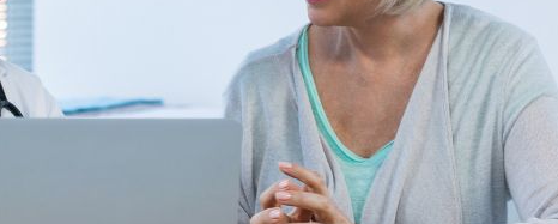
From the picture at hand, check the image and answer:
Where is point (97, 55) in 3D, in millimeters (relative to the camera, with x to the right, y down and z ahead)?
(-609, -189, 3940)

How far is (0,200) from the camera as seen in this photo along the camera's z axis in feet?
3.43

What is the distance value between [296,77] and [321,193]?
42cm

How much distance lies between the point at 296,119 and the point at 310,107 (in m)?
0.04

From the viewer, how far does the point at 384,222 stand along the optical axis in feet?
5.56

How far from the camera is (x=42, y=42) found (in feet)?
13.2

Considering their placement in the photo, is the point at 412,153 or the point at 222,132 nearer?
the point at 222,132

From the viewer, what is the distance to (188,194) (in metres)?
1.08

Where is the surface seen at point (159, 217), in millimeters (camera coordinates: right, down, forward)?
(-108, 96, 1077)

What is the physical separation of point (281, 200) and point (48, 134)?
0.39 meters

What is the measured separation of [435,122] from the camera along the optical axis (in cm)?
173

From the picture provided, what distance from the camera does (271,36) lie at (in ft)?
12.2

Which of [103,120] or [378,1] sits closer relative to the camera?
[103,120]

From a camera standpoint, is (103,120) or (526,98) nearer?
(103,120)

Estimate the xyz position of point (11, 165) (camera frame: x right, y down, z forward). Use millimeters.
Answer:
(-240, 49, 1045)

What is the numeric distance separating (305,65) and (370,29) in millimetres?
111

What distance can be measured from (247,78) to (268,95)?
44 mm

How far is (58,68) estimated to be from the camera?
4.00 m

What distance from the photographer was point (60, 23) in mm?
3979

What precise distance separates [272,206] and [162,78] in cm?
245

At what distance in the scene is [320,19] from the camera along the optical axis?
1713 millimetres
